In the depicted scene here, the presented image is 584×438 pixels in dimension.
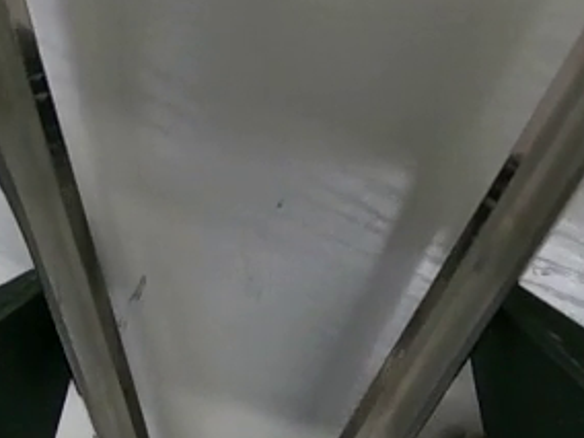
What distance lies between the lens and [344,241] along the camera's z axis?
0.146m

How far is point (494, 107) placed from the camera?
0.132 m

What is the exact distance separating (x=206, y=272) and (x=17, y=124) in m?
0.043

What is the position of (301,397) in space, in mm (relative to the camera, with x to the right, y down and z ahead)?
(2, 37, 169)

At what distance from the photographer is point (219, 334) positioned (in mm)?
159

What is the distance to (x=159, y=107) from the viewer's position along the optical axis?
13.3 cm

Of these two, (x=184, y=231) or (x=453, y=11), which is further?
(x=184, y=231)

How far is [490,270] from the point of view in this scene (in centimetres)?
14.9

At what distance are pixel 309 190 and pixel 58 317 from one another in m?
0.048

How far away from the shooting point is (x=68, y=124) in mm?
135

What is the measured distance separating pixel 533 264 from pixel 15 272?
0.096 metres

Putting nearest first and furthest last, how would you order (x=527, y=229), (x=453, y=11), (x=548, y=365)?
(x=548, y=365) < (x=453, y=11) < (x=527, y=229)

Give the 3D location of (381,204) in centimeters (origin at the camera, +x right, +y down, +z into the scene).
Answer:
(1.6, -0.3, 14.2)

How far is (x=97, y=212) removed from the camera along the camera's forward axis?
14.4cm

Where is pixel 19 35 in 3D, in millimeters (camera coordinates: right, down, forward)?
(-43, -29, 126)

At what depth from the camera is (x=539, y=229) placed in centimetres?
14.4

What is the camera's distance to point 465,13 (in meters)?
0.123

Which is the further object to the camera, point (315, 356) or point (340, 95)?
point (315, 356)

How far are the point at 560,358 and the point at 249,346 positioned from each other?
7.6 centimetres

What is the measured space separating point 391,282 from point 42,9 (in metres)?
0.077

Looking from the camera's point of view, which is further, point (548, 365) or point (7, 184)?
point (7, 184)

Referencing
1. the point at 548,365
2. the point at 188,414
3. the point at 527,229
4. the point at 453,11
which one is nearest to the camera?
the point at 548,365

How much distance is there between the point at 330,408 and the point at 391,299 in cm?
3.1
